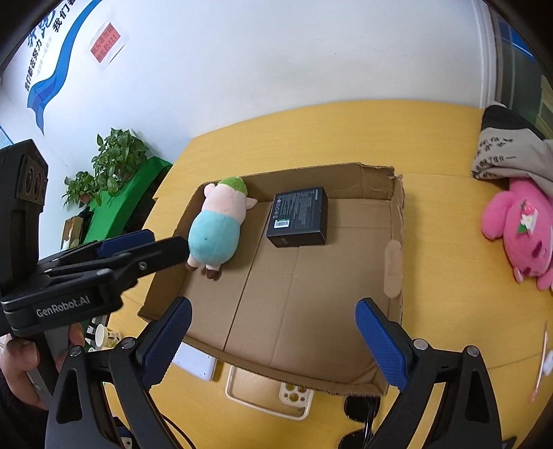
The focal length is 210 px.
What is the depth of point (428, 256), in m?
0.295
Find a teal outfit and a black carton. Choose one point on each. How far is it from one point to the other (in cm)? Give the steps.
Teal outfit: pixel (216, 231), depth ≈ 37.3 cm
Black carton: pixel (298, 217), depth ≈ 37.0 cm
Offset across the image ≈ 14.9 cm
Depth offset = 37.3 - 37.0 = 0.3 cm
Straight-line distance = √(offset across the image² + depth offset²) = √(14.9² + 0.3²) = 14.9 cm
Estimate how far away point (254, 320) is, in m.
0.354
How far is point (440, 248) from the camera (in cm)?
29.0
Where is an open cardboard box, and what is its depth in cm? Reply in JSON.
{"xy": [394, 241], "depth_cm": 25.9}
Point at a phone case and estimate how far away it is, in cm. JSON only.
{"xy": [294, 394], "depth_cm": 26.6}
